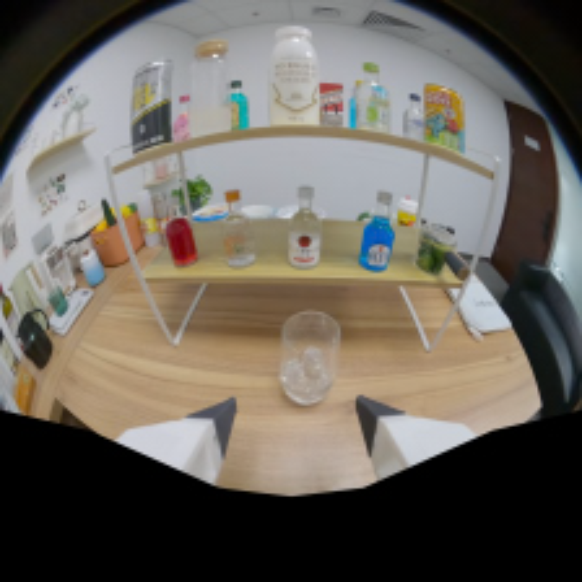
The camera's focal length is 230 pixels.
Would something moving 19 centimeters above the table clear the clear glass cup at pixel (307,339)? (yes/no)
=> Yes.
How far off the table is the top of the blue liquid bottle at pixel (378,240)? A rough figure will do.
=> 25 centimeters.
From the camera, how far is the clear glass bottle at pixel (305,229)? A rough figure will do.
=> 25 centimeters.
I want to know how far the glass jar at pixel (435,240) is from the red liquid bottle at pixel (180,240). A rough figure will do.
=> 33 centimeters.
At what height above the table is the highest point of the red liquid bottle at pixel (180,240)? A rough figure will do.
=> 22 centimeters.
